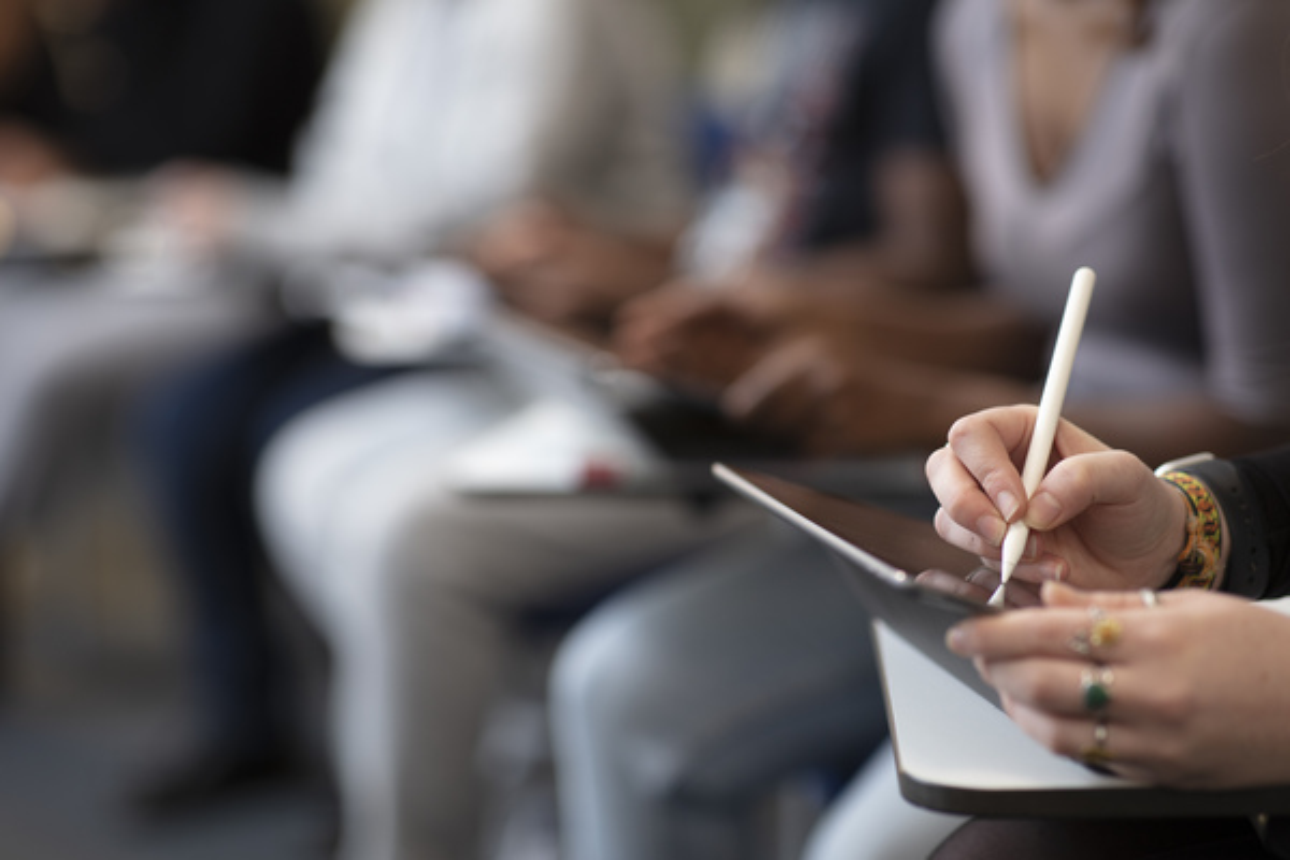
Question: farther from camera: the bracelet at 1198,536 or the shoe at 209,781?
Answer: the shoe

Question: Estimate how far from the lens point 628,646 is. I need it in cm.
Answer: approx. 159.5 centimeters

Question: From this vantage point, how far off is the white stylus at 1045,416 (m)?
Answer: approx. 0.989 meters

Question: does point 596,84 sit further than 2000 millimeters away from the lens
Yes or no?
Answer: yes

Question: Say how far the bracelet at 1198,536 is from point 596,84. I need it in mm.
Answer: approx. 1791 millimeters

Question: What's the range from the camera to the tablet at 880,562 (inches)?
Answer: approx. 35.4 inches

